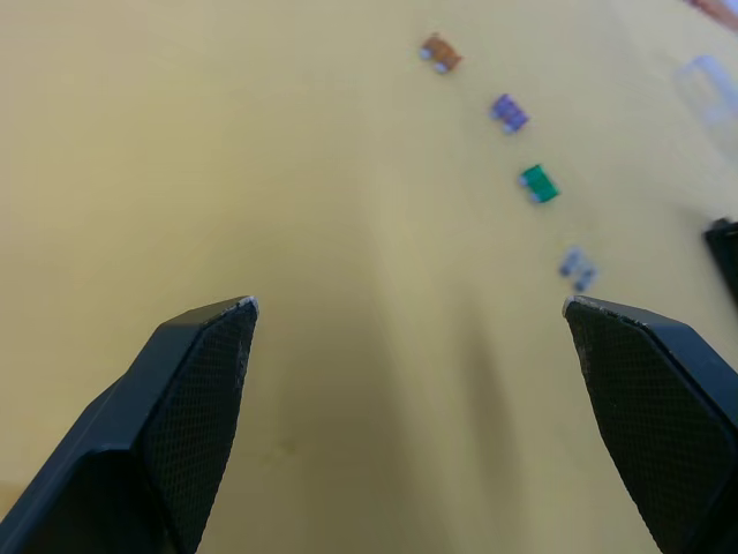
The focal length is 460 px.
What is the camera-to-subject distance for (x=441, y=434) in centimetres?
14.6

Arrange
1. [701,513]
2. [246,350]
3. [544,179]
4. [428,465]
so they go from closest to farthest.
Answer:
1. [701,513]
2. [246,350]
3. [428,465]
4. [544,179]

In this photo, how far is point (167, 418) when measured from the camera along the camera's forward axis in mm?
61

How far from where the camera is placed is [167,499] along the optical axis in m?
0.060

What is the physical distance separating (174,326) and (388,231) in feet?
0.339

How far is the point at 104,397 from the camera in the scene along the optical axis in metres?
0.063

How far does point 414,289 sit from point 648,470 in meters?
0.099

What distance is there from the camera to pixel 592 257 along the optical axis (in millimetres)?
221

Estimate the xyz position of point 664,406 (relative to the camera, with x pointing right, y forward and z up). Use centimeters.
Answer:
(4.4, 6.7, -1.9)

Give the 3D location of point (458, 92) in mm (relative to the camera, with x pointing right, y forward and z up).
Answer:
(44, 227, 94)

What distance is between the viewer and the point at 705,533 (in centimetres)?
6.1

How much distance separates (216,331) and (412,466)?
0.084 m

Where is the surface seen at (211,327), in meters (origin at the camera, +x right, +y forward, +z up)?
(-0.027, 0.076, -0.008)

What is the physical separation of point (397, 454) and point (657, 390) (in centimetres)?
8.3

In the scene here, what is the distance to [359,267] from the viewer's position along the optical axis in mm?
155

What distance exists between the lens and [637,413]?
73 mm

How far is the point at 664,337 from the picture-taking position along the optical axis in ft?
0.231

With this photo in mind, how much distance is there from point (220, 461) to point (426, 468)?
0.253ft

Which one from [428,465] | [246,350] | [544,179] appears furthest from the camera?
[544,179]

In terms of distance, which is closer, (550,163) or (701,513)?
(701,513)

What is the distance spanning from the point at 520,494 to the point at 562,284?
9.3 cm

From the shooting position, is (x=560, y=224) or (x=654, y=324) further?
(x=560, y=224)
